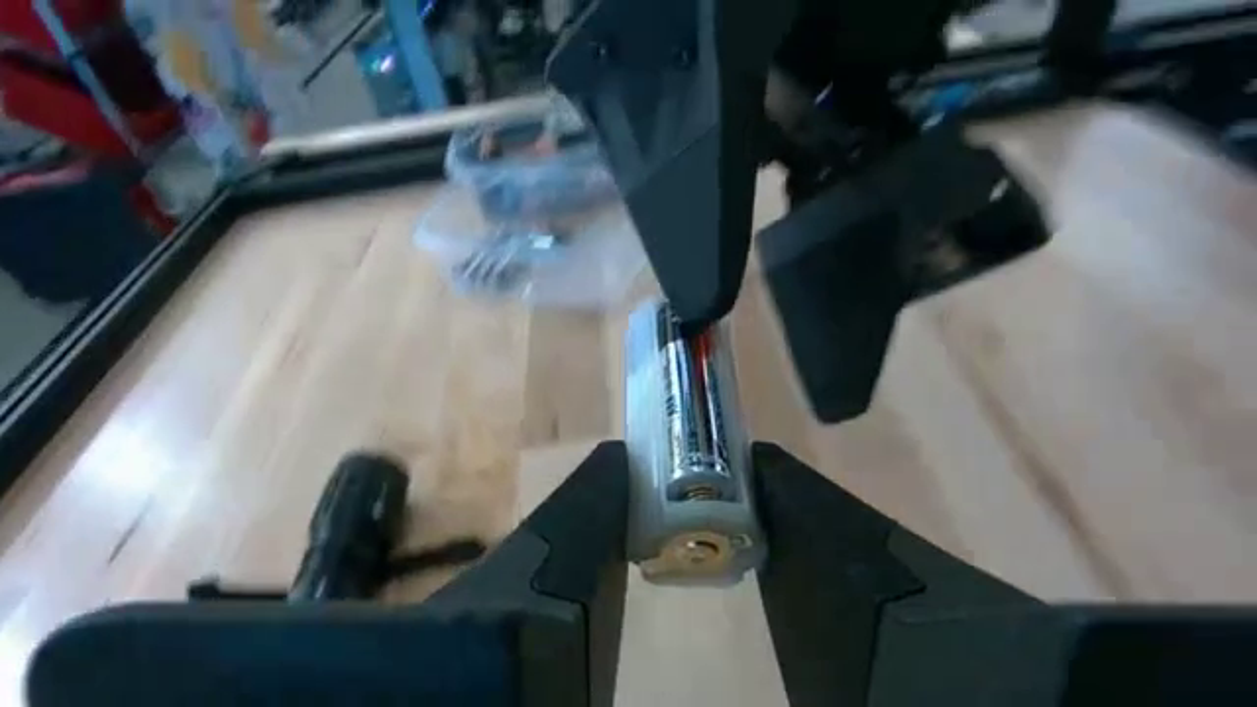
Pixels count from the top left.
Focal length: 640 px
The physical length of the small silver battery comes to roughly 0.039 m.
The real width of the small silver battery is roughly 0.019 m.
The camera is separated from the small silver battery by 0.092 m.
